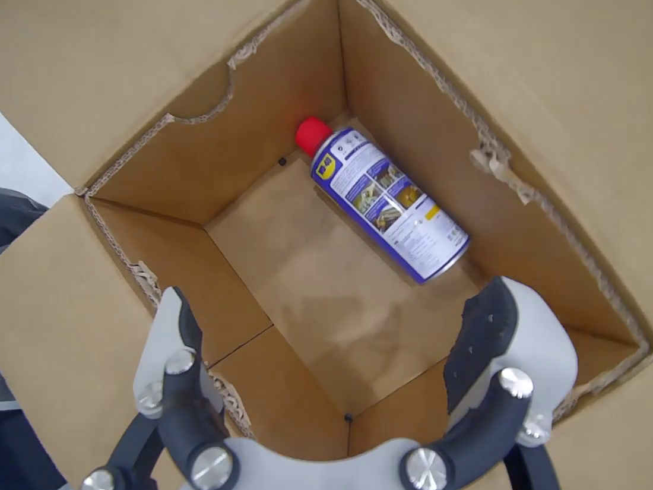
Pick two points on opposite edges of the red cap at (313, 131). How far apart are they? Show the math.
Physical size ≈ 3.3 cm
Edge pixels: (301, 147), (322, 121)
Size in pixels = √((322 - 301)² + (147 - 121)²) = 33 px
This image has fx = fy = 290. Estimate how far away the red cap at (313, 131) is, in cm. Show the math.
Depth = focal length × physical size / size in pixels = 290 × 3.3 / 33 = 29.0 cm
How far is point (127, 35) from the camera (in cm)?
16.1
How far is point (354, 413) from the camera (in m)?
0.325
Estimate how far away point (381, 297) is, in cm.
31.8
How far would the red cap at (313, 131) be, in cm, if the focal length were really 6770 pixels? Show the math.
Depth = focal length × physical size / size in pixels = 6770 × 3.3 / 33 = 677.0 cm
